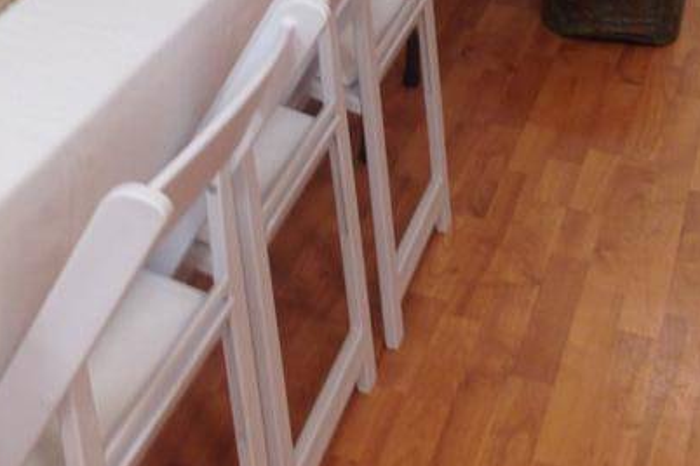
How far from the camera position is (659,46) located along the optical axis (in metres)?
2.99

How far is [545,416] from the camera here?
1908mm

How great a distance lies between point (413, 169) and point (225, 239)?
3.73 ft

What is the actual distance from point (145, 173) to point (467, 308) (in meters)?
0.92

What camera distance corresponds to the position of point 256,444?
4.80 feet

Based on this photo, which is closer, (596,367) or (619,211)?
(596,367)

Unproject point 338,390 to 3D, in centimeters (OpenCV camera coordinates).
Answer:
(-2, 23, 180)

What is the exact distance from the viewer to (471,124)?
2646mm

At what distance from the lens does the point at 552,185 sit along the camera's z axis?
8.10 feet

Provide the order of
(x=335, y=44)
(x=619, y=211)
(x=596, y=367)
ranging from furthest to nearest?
(x=619, y=211), (x=596, y=367), (x=335, y=44)

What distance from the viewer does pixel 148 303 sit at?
136 cm

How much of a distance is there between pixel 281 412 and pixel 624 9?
1.70 meters

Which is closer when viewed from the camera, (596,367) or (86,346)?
(86,346)

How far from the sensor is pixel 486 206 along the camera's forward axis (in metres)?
2.39

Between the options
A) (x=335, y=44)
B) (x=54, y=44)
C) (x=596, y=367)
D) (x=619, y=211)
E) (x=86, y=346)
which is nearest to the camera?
(x=86, y=346)

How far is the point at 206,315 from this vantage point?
4.38 ft

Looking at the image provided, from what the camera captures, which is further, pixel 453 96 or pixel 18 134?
pixel 453 96

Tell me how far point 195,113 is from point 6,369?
43 cm

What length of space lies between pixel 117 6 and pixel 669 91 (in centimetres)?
173

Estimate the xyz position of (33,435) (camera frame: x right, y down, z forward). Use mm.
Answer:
(-270, 174, 1058)

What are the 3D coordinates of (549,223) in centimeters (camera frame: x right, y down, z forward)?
(36, -2, 235)

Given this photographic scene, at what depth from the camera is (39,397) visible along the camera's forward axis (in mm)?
1038

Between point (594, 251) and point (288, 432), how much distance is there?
34.9 inches
